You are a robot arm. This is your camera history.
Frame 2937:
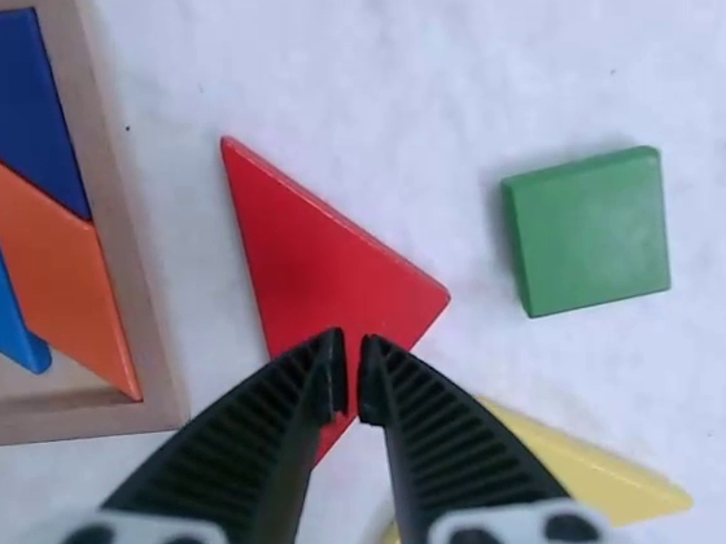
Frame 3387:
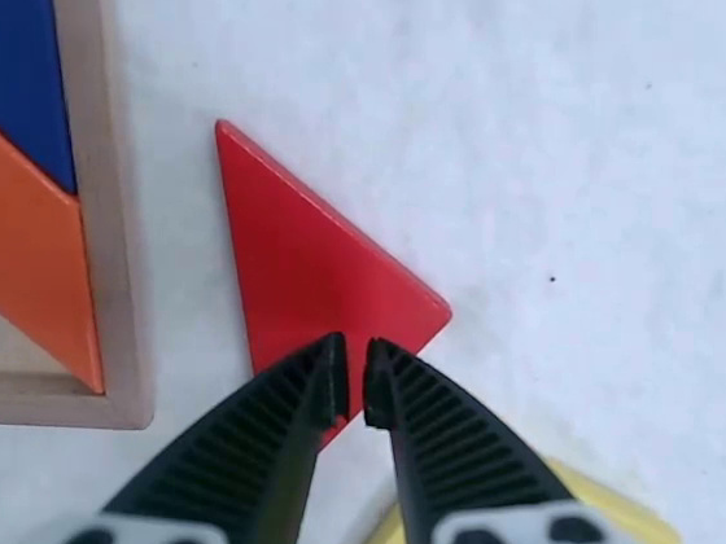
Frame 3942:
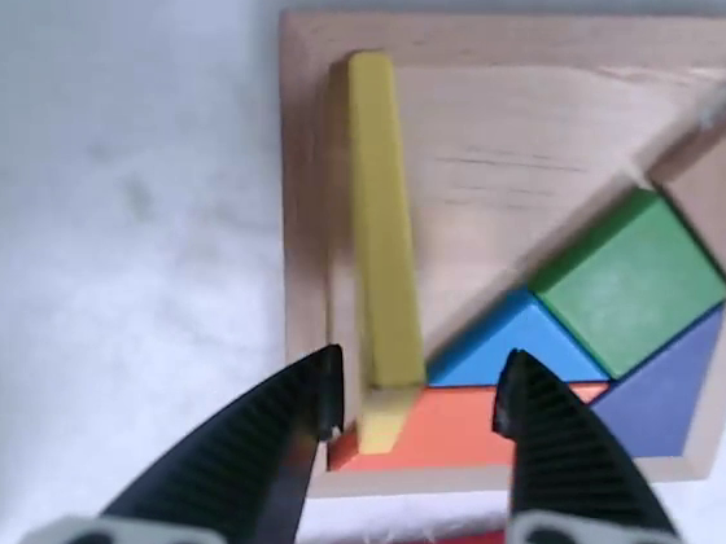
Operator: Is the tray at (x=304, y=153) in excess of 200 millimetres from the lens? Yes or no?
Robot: No.
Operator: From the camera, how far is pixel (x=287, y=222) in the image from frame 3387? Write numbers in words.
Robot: One hundred thirty millimetres.
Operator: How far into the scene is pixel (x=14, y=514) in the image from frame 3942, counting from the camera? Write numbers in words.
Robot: One hundred sixty-three millimetres.
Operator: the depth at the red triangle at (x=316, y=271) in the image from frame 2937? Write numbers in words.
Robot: One hundred forty-six millimetres.
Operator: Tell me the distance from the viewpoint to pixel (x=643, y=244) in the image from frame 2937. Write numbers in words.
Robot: One hundred thirty-nine millimetres.
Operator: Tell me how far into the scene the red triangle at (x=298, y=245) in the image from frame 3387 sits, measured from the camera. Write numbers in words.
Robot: One hundred thirty-two millimetres.
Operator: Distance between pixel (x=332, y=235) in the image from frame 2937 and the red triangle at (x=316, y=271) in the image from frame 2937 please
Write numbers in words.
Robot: Ten millimetres.
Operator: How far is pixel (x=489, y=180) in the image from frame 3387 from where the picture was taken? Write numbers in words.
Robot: One hundred thirty-four millimetres.
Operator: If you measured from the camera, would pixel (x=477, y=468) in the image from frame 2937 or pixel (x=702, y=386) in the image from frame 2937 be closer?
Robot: Pixel (x=477, y=468) in the image from frame 2937.
